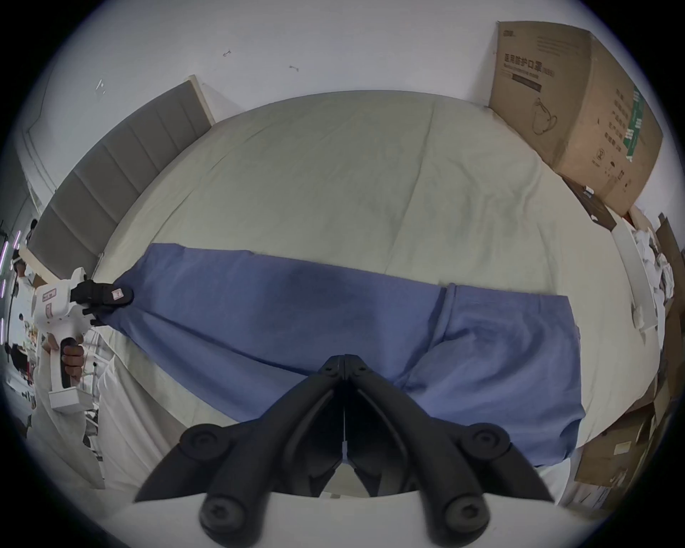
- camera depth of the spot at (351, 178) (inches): 11
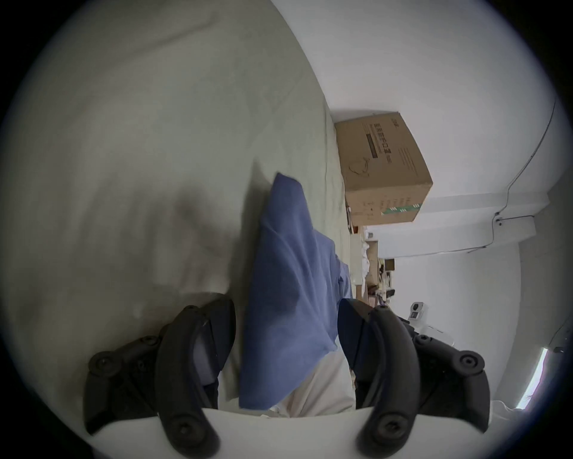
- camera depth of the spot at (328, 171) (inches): 17
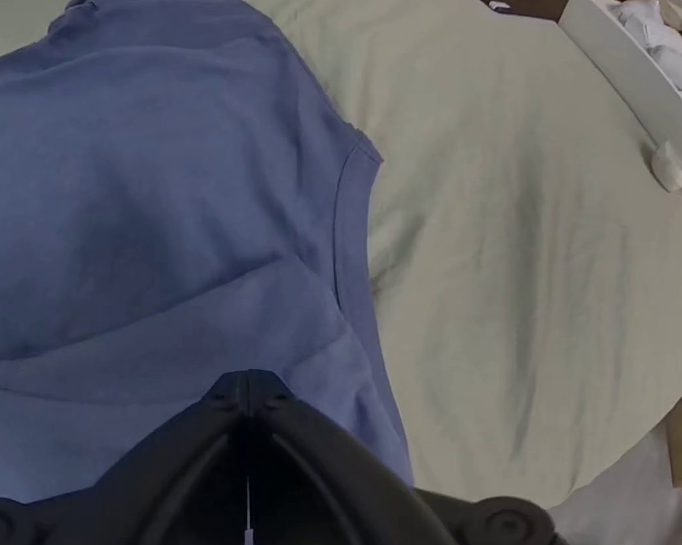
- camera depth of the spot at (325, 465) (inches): 3
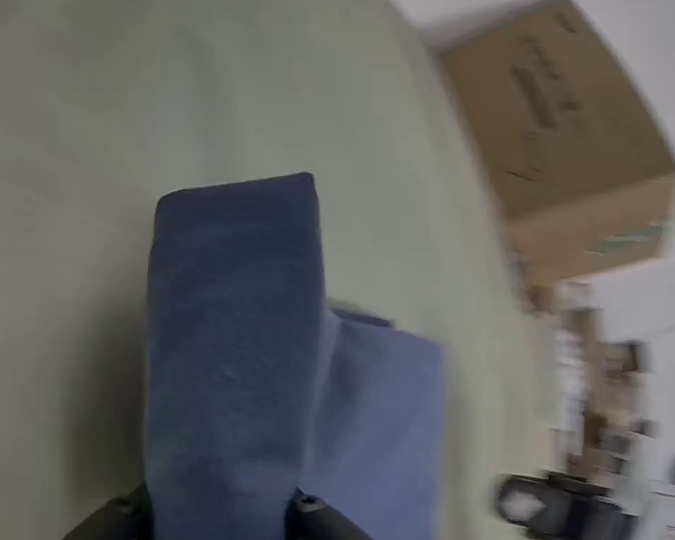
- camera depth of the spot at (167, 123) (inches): 6
